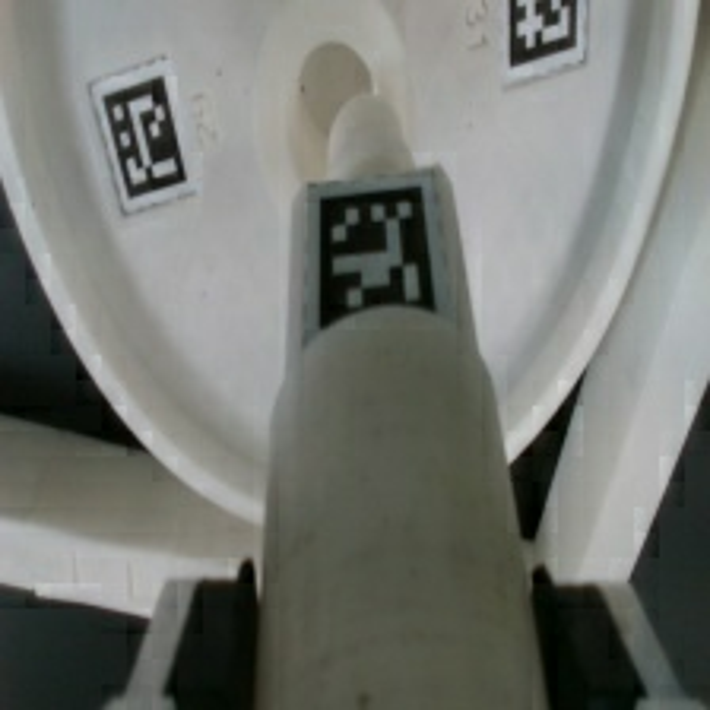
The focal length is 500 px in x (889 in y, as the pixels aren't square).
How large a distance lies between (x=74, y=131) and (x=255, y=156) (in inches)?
2.20

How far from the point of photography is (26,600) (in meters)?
0.231

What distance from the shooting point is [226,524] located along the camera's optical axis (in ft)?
0.650

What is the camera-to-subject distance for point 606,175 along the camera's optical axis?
16.5 cm

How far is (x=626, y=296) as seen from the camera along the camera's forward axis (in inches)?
6.71

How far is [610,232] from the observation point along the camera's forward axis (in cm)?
16.7

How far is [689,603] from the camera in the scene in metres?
0.237

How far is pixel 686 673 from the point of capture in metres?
0.254

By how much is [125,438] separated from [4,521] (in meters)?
0.043

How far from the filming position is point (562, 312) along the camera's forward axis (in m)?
0.179

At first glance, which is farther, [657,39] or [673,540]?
[673,540]

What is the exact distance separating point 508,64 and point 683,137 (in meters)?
0.054

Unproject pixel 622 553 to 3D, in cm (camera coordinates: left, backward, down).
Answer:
(-10.1, -19.3, 4.4)

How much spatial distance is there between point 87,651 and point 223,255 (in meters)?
0.149

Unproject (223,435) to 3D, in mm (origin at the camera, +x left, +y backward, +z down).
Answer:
(53, -196, 19)

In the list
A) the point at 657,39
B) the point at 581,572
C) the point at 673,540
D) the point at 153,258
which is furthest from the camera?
the point at 673,540

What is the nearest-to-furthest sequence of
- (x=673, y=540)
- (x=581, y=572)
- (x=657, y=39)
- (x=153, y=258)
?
(x=657, y=39)
(x=153, y=258)
(x=581, y=572)
(x=673, y=540)

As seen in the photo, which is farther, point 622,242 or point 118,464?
point 118,464

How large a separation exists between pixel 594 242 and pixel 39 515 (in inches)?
8.08

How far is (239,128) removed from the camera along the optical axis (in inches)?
6.27

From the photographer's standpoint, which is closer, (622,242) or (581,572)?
(622,242)

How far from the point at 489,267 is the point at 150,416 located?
125mm

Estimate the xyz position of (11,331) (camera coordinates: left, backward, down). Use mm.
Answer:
(130, -187, -4)
